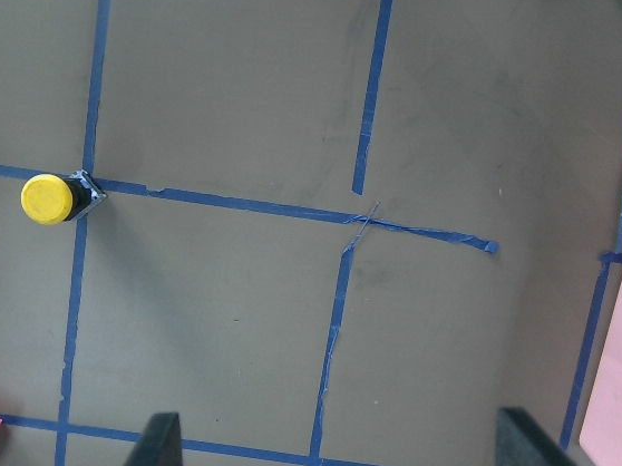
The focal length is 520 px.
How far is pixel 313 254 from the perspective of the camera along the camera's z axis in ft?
1.550

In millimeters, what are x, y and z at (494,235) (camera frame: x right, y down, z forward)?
(166, 3, 475)

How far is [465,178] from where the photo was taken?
46.7 centimetres

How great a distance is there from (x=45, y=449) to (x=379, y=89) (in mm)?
461

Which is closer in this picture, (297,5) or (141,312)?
(297,5)

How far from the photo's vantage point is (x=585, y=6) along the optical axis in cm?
45.1

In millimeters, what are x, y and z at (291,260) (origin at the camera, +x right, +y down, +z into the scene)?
(-18, 25, 472)

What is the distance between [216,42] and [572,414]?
47.5 cm

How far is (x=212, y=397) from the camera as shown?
0.486 m

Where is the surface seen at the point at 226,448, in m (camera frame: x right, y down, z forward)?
(-0.081, 0.207, 0.493)

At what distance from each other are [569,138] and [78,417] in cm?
52.0

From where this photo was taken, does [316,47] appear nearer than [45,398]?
Yes

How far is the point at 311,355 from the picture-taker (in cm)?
48.4

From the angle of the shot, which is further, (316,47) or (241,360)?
(241,360)

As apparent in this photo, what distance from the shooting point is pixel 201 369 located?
48.3cm

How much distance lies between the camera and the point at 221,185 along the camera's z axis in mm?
462

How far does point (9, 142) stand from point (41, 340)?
0.603 feet

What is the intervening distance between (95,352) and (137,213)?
5.45 inches

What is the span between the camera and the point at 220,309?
0.476 meters

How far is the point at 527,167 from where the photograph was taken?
1.534 ft

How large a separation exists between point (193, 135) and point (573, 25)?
344 mm
